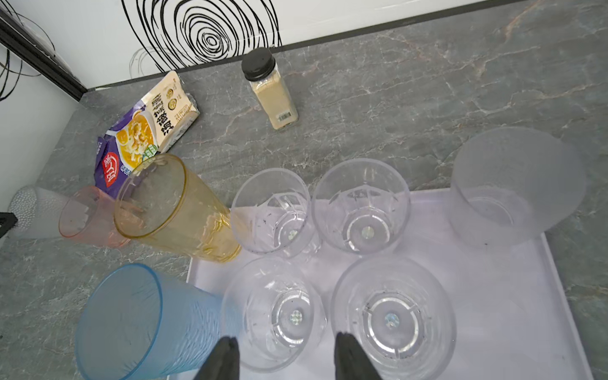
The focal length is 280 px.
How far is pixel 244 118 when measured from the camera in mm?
465

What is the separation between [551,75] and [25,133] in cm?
96.5

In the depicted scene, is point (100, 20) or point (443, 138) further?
point (100, 20)

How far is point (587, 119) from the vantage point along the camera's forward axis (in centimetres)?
31.5

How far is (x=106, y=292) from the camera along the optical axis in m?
0.23

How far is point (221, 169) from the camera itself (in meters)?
0.43

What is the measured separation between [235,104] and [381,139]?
25.9 cm

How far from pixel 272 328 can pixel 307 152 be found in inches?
8.43

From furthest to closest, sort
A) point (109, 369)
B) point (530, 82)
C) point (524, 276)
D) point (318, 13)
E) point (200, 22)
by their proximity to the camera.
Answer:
1. point (200, 22)
2. point (318, 13)
3. point (530, 82)
4. point (524, 276)
5. point (109, 369)

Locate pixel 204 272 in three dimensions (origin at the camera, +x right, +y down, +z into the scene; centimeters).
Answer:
(-13.2, 10.1, 36.6)

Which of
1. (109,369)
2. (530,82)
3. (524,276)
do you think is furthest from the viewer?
(530,82)

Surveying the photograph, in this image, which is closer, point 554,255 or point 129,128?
point 554,255

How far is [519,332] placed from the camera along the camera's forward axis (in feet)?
0.84

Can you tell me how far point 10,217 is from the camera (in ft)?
1.27

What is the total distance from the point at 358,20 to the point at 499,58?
8.82 inches

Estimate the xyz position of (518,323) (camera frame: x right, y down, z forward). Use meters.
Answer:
(0.181, 0.106, 0.258)

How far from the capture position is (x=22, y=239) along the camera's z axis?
0.51 meters

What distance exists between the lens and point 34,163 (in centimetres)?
62.8

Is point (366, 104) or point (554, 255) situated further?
point (366, 104)

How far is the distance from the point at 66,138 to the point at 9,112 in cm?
12.6

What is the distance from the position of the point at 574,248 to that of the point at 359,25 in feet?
1.36

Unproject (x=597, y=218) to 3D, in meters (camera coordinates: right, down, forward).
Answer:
(0.263, 0.024, 0.277)

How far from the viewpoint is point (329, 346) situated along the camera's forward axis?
0.29 meters
